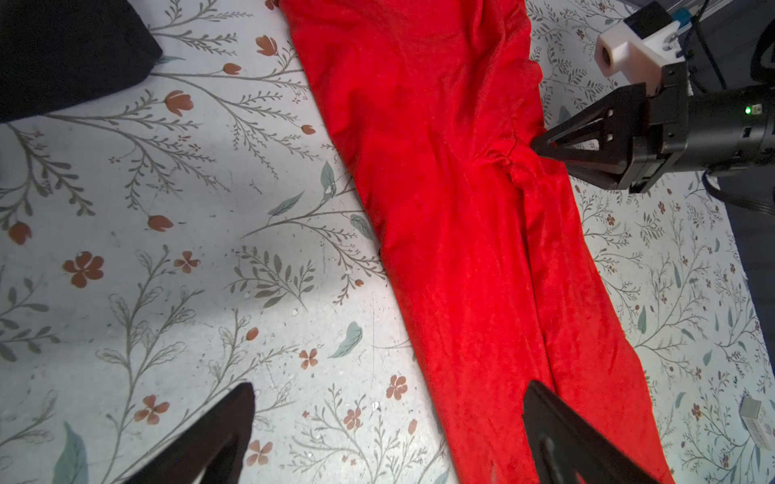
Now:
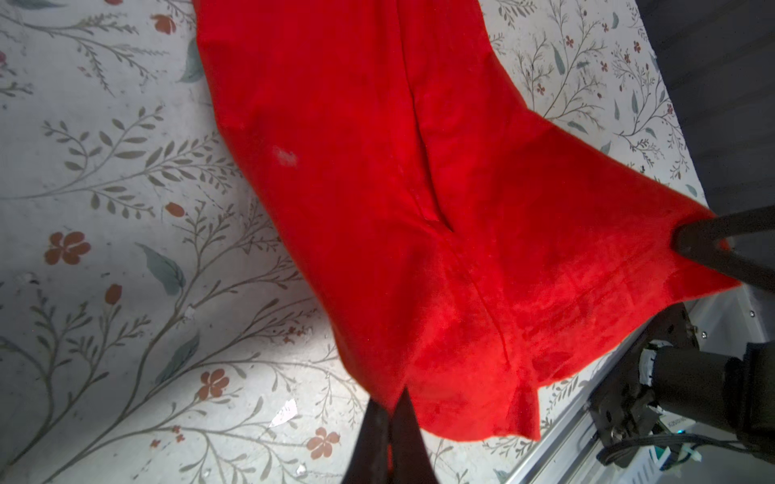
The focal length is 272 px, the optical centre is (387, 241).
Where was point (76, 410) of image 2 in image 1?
out of view
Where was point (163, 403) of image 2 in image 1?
out of view
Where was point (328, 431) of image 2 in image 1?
out of view
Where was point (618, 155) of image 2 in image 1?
[717, 363]
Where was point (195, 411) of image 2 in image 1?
out of view
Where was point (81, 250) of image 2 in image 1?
[402, 389]
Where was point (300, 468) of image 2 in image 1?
out of view
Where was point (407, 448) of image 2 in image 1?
on the gripper
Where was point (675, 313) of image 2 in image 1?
out of view
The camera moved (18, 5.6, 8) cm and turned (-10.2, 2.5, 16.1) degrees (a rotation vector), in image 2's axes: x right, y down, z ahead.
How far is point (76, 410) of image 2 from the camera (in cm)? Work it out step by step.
Same point in image 1: out of view, so can't triangulate
Estimated depth ≈ 13.0 cm
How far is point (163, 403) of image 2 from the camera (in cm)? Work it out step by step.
Same point in image 1: out of view, so can't triangulate
Estimated depth ≈ 14.3 cm
